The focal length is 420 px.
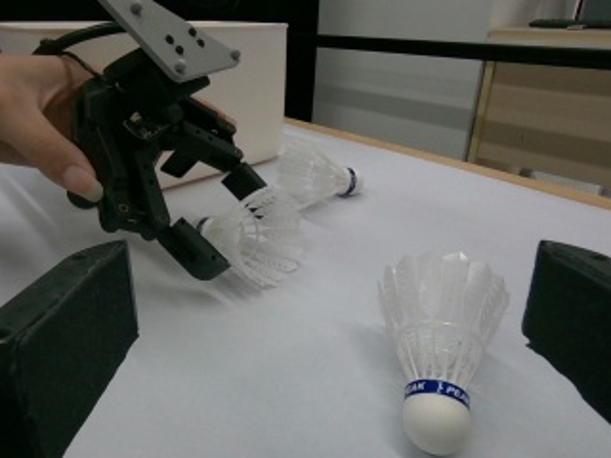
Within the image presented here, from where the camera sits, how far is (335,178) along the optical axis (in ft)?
1.217

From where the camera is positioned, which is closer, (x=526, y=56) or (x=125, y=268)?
(x=125, y=268)

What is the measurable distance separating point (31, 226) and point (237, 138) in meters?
0.208

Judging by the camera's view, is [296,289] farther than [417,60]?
No

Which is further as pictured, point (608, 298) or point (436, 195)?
point (436, 195)

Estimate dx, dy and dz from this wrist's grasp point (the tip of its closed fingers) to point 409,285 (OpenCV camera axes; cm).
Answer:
(4.3, 2.0, 8.2)

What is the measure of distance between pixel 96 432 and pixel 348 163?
0.387 metres

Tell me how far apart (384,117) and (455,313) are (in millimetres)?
1560

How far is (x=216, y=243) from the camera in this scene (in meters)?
0.267

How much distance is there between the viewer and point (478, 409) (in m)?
0.185

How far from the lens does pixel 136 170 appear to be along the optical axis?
0.763 ft

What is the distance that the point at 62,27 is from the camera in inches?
11.63

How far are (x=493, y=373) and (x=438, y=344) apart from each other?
0.051 metres

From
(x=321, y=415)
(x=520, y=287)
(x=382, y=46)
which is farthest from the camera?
(x=382, y=46)

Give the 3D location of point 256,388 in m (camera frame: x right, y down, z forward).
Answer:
(-0.023, 0.074, 0.192)

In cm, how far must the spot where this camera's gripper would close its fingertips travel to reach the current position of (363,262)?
18.6

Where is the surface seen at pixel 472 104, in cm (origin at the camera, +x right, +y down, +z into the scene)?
(56.4, -42.3, 141.7)

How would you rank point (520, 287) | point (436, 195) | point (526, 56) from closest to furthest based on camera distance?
point (520, 287) < point (436, 195) < point (526, 56)

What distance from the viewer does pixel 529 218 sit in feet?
1.193

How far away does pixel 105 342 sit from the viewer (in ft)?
0.257

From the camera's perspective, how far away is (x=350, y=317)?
240 millimetres

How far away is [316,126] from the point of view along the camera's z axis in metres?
0.657

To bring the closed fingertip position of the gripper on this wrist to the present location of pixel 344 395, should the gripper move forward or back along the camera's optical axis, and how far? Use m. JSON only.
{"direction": "forward", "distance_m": 0.077}

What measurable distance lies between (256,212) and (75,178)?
10.6 centimetres

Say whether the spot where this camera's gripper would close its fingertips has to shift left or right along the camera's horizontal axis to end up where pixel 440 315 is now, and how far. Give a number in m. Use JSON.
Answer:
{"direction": "right", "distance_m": 0.053}

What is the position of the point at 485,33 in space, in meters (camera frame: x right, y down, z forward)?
(0.550, -0.598, 1.279)

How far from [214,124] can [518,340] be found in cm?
23.0
